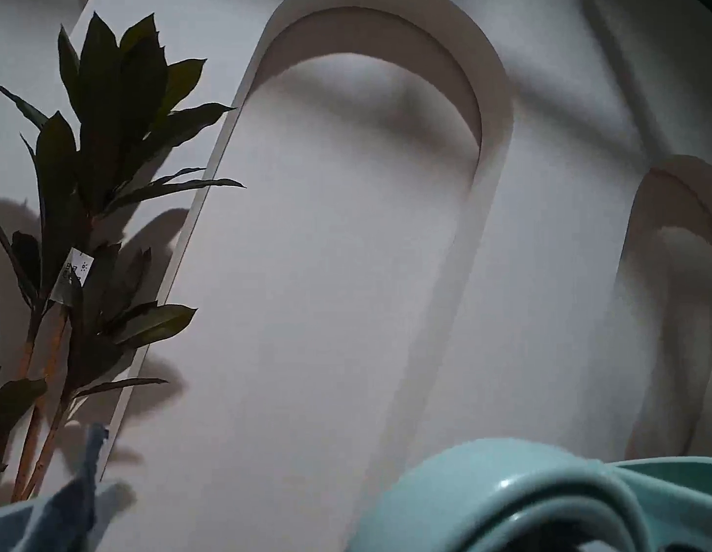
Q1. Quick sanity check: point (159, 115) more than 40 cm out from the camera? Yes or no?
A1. yes

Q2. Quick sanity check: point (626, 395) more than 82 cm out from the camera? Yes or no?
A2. yes

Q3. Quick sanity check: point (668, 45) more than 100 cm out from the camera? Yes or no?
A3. yes

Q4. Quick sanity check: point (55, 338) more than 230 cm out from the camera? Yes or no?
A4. no

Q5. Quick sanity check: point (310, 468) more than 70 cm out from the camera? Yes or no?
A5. yes

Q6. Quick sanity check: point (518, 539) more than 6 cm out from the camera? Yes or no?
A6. yes

